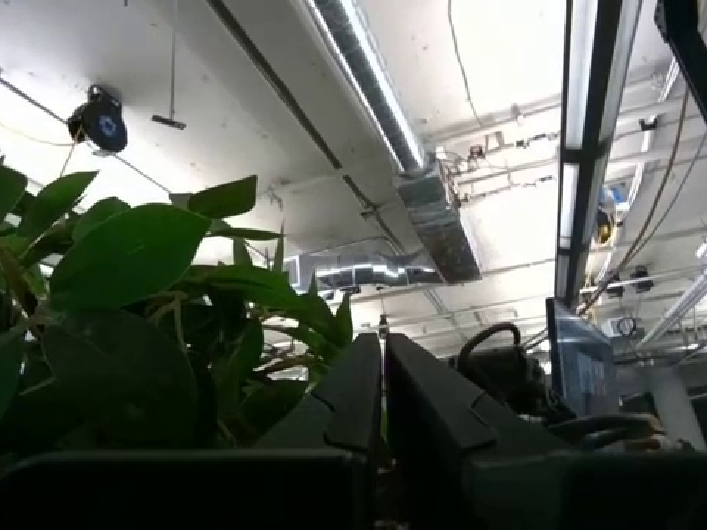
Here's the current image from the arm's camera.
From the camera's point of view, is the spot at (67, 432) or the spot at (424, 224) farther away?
spot at (424, 224)

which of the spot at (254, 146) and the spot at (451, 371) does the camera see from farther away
spot at (254, 146)

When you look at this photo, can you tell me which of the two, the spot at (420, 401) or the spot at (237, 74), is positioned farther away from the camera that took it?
spot at (237, 74)

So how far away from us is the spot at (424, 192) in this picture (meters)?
2.82

